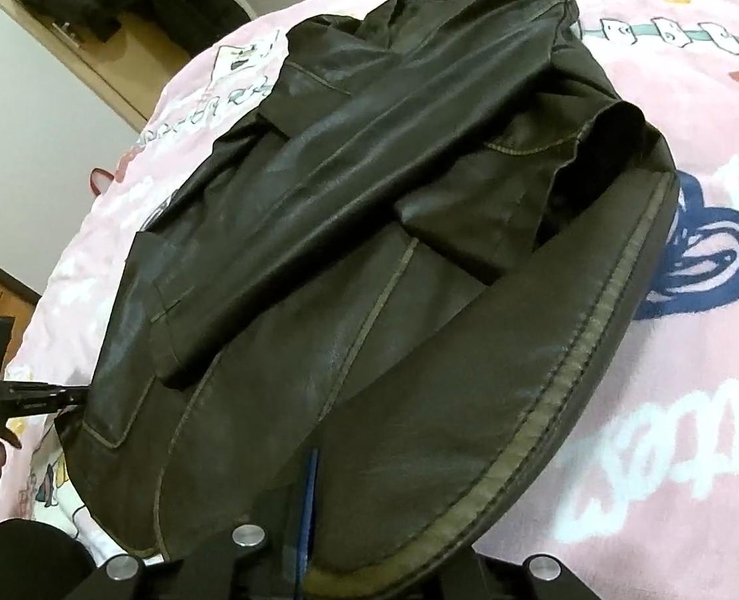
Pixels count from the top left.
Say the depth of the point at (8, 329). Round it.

In camera coordinates, the point at (8, 329) has a depth of 30 centimetres.

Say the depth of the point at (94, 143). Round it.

In camera coordinates, the point at (94, 143) has a depth of 130 centimetres.

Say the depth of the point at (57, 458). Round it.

In camera coordinates, the point at (57, 458) has a depth of 32 centimetres.

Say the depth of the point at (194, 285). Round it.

In camera coordinates, the point at (194, 285) has a depth of 30 centimetres.

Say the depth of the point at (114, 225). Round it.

In camera coordinates, the point at (114, 225) has a depth of 60 centimetres.

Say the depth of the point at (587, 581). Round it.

In camera coordinates, the point at (587, 581) has a depth of 12 centimetres.

